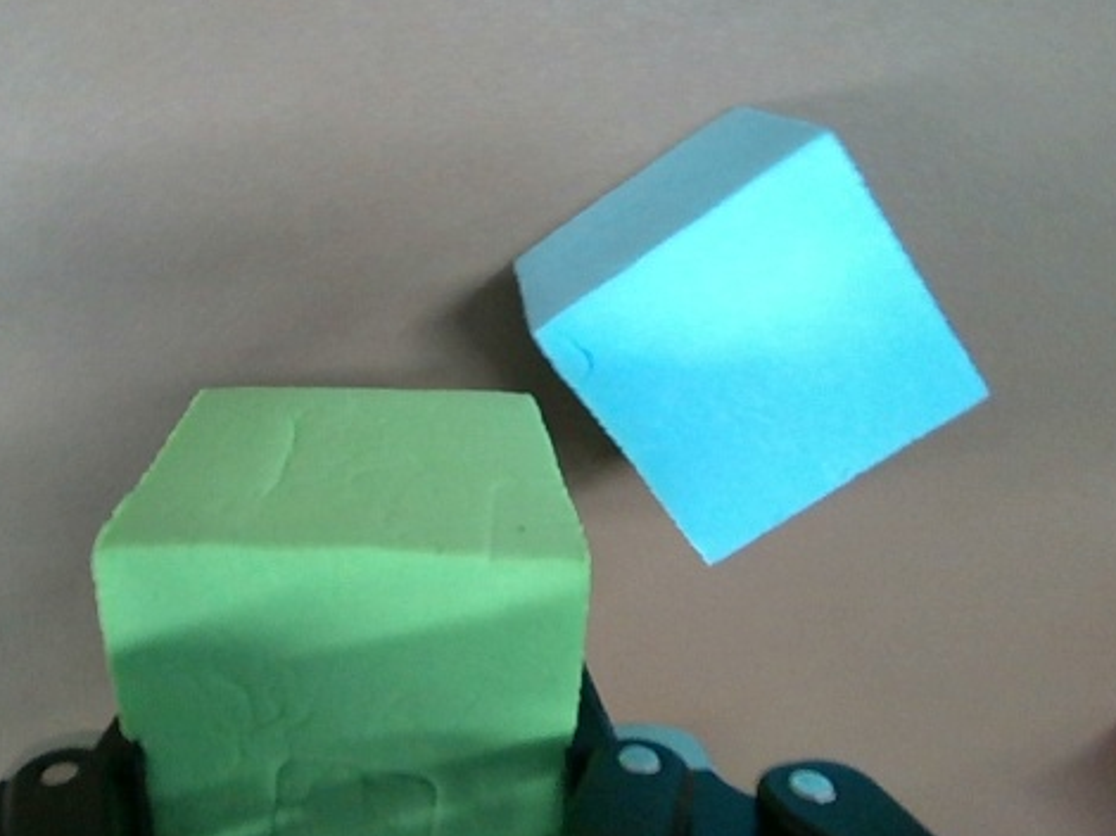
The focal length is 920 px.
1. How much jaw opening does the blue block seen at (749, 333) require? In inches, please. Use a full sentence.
Edge to edge, the blue block seen at (749, 333) spans 2 inches.
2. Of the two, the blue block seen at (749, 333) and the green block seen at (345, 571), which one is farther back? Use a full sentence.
In this photo, of the blue block seen at (749, 333) and the green block seen at (345, 571), the more distant one is the blue block.
